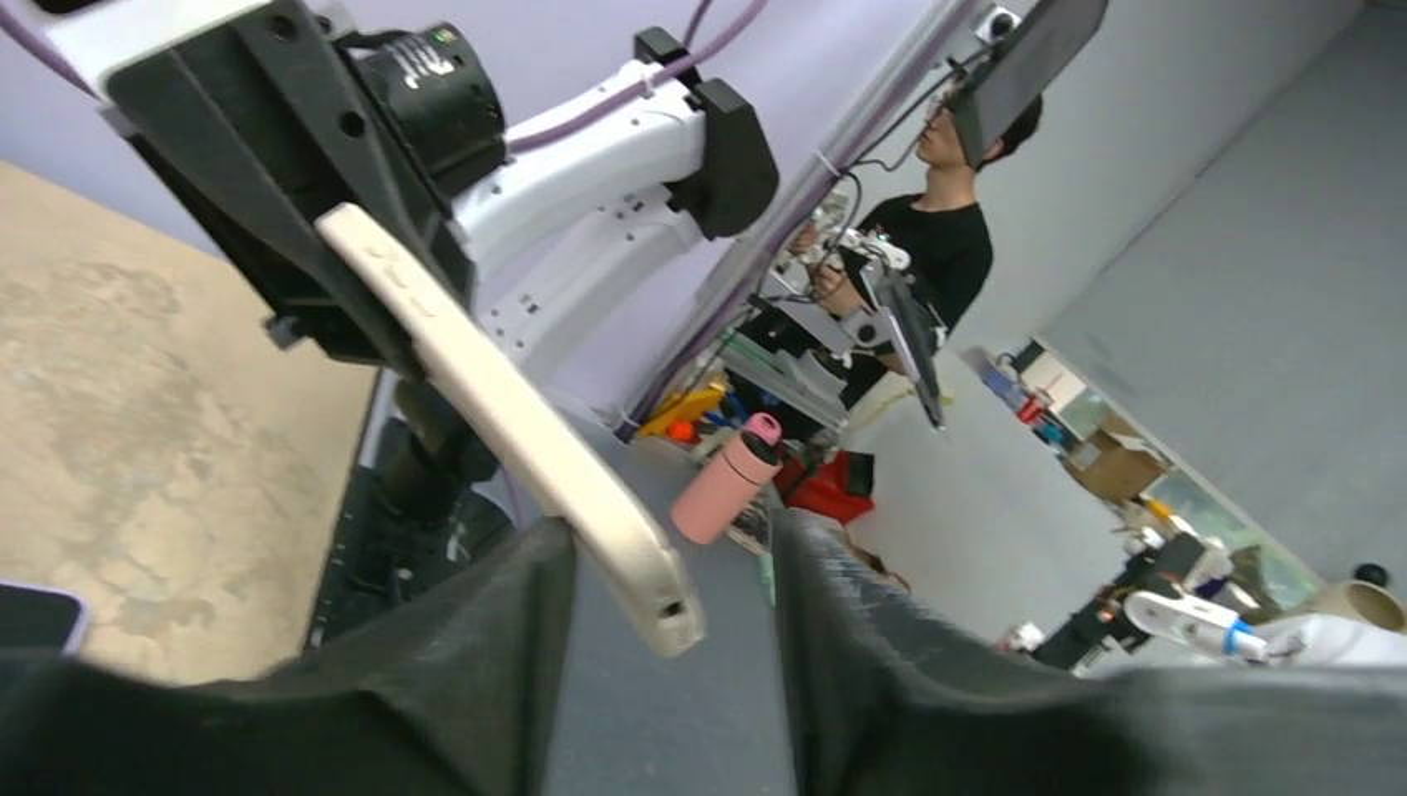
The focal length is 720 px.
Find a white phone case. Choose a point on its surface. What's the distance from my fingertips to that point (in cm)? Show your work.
Where the fingertips would meet: at (676, 525), depth ~ 14.8 cm
White phone case: at (550, 460), depth ~ 15.0 cm
Forward = object depth - fingertip depth = 15.0 - 14.8 = 0.2 cm
Right of the fingertips ~ -2.7 cm
Down from the fingertips ~ -1.3 cm
Total distance = sqrt(forward**2 + right**2 + down**2) = sqrt(0.2**2 + (-2.7)**2 + (-1.3)**2) = 3.0 cm
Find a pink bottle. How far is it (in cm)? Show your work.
Position in the image: (745, 463)
Edge pixels: (682, 534), (765, 442)
Size in the image = sqrt((765 - 682)**2 + (534 - 442)**2) = 124 px
Actual size ~ 14.8 cm
Depth = focal length * actual size / size in the image = 720 * 14.8 / 124 = 85.9 cm
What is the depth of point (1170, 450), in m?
2.696
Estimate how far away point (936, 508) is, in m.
3.018
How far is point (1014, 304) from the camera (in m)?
3.095
